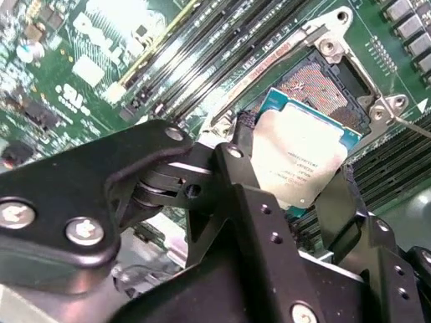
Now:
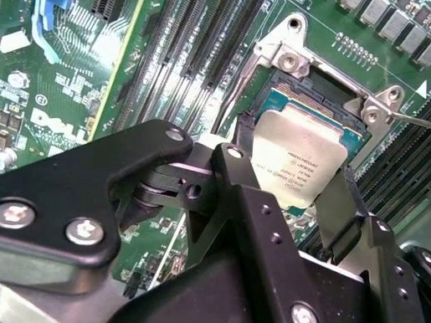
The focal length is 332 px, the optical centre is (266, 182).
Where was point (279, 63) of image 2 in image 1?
[319, 45]
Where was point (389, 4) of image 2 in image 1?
[421, 26]
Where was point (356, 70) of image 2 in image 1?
[376, 72]
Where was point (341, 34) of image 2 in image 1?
[375, 38]
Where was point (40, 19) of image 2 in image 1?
out of view
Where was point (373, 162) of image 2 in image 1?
[364, 155]
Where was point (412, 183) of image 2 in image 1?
[389, 181]
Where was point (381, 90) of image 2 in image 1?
[390, 95]
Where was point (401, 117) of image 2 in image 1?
[400, 122]
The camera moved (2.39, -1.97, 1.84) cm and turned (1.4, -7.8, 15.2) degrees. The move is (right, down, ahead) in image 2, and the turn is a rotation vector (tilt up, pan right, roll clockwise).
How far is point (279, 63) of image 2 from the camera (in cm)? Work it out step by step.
Same point in image 1: (319, 45)
Lens distortion: small
With the camera's turn undone = (319, 45) rotated by (-1.4, 7.8, -15.2) degrees = (327, 36)
Parallax in x = 327 - 279 = 48 px
Pixels from centre = 327 - 266 = 61 px
Depth = (focal length * move right - pixels from centre * move ahead) / parallax = (332 * 2.39 - 61 * 1.84) / 48 = (793.48 - 112.24) / 48 = 681.24 / 48 = 14.2 cm
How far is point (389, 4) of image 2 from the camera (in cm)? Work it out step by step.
Same point in image 1: (421, 26)
Lens distortion: small
With the camera's turn undone = (421, 26) rotated by (-1.4, 7.8, -15.2) degrees = (427, -17)
Parallax in x = 427 - 389 = 38 px
Pixels from centre = 427 - 266 = 161 px
Depth = (focal length * move right - pixels from centre * move ahead) / parallax = (332 * 2.39 - 161 * 1.84) / 38 = (793.48 - 296.24) / 38 = 497.24 / 38 = 13.1 cm
